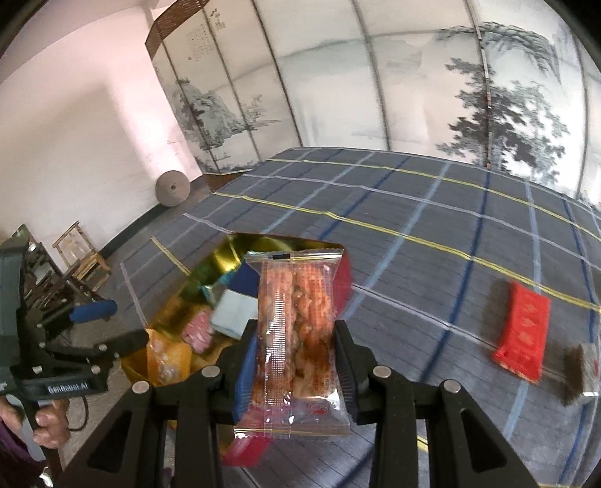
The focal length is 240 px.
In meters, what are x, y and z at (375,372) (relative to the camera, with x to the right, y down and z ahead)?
(0.027, 0.046, 0.074)

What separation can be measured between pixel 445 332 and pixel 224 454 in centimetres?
21.4

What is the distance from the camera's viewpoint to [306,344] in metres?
0.101

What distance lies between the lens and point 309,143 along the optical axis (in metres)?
1.288

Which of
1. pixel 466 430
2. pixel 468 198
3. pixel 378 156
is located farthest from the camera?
pixel 378 156

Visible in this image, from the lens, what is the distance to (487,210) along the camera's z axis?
30.6 centimetres

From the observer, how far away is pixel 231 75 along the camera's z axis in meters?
1.267

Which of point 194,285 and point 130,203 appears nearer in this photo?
point 194,285

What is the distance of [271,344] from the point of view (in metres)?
0.102

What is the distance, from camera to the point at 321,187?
0.496 m

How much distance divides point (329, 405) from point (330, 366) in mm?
19

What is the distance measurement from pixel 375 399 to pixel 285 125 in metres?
1.459

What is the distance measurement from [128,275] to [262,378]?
0.495m

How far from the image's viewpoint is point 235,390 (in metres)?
0.067

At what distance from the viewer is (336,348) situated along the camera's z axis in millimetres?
98

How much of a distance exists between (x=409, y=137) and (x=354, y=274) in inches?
37.52

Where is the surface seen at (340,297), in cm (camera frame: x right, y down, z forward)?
(4.0, 5.3, 23.3)

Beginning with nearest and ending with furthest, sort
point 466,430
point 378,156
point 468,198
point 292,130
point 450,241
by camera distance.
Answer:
point 466,430 → point 450,241 → point 468,198 → point 378,156 → point 292,130

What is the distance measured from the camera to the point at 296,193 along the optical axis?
502 millimetres

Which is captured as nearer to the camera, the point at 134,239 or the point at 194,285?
the point at 194,285

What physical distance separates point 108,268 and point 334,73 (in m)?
2.489

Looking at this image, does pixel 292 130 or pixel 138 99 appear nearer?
pixel 292 130

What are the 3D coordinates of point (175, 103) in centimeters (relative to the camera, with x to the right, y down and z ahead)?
(-113.2, -132.9, 170.7)
